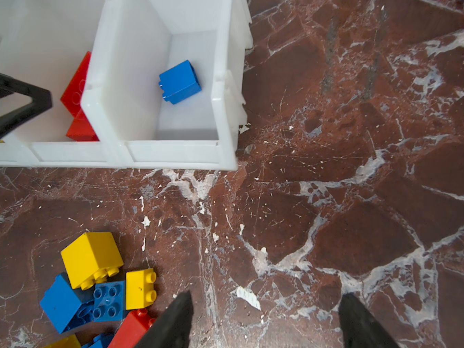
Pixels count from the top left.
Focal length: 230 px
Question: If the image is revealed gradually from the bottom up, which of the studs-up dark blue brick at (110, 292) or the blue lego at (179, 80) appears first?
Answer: the studs-up dark blue brick

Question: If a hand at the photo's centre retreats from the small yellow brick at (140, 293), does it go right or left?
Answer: right

